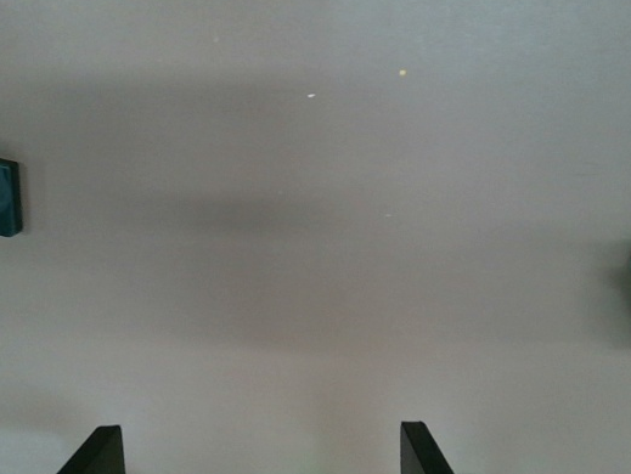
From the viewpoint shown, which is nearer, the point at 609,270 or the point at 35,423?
the point at 609,270

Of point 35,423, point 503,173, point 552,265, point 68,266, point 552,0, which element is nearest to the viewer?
point 552,0

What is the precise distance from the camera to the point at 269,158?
46.4cm

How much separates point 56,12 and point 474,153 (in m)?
0.406

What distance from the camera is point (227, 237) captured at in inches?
19.65

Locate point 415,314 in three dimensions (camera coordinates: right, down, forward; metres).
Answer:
(0.108, 0.085, 0.515)

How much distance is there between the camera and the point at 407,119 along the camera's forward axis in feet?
1.445

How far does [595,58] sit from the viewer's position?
0.411m

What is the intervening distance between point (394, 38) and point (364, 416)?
42.5cm

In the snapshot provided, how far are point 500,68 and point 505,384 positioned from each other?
343 millimetres

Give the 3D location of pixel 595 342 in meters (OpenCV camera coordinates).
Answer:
(0.300, 0.114, 0.511)

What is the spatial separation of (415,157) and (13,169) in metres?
0.409

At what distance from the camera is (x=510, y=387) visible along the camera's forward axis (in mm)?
542

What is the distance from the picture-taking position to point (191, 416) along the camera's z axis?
0.600 meters

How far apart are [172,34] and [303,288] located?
28.1 cm

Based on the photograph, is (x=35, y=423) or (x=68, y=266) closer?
(x=68, y=266)

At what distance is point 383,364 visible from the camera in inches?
21.43

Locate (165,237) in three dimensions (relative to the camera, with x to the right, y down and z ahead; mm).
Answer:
(-163, 1, 505)

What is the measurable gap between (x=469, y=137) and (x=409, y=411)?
0.329 meters

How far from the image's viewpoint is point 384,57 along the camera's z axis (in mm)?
423

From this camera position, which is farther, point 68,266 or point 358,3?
point 68,266

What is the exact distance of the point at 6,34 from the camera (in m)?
0.438

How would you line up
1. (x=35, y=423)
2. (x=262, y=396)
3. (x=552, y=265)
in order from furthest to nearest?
1. (x=35, y=423)
2. (x=262, y=396)
3. (x=552, y=265)
